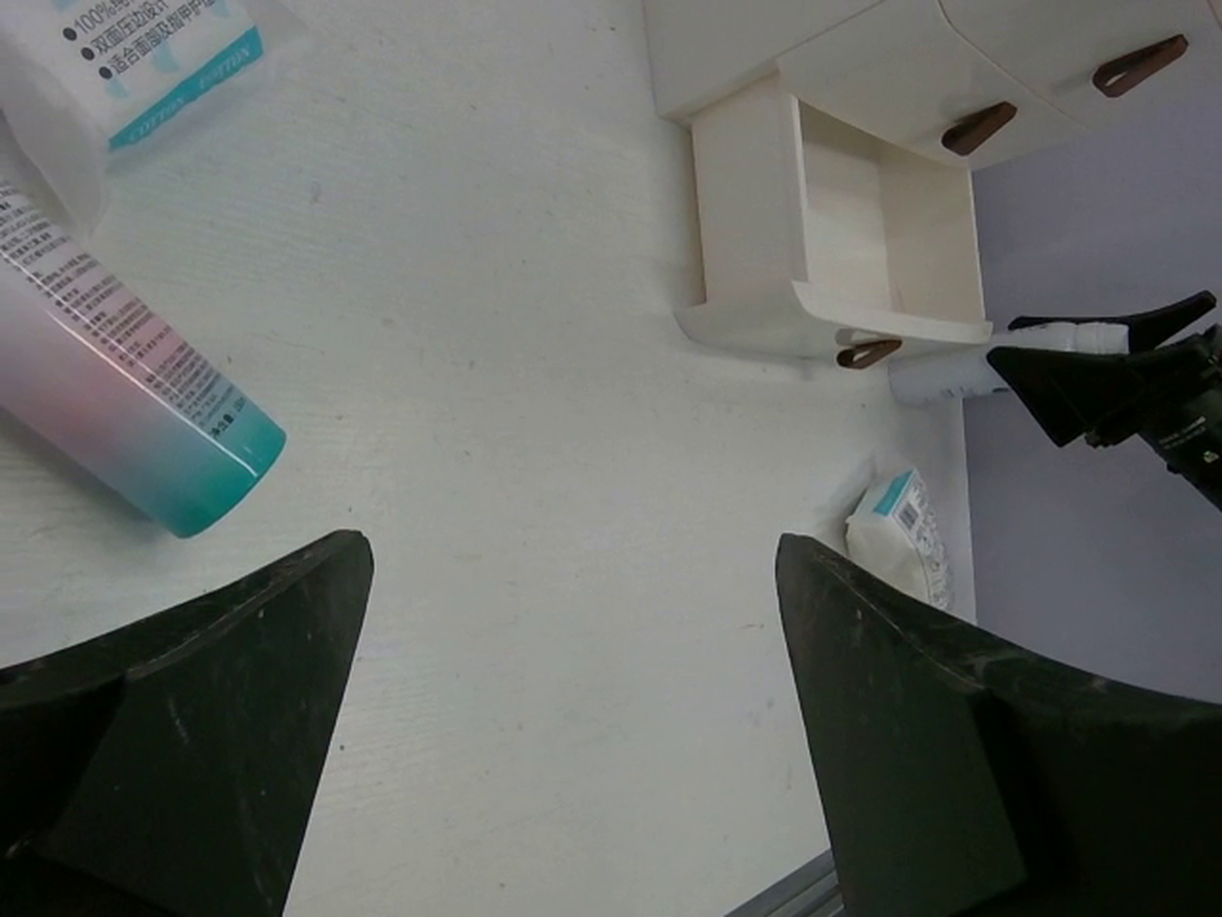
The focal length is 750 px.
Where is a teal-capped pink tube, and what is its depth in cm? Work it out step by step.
Position in the image: (100, 377)
Opposite edges: (36, 433), (148, 309)
Span in pixels = √((148 − 36)² + (433 − 309)²) = 167 px
True span ≈ 4.4 cm
Distance = focal length × true span / span in pixels = 750 × 4.4 / 167 = 19.8 cm
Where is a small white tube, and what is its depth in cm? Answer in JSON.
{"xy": [961, 373], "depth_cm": 53.9}
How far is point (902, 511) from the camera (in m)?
0.50
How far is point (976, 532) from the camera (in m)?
0.73
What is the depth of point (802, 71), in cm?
36.1
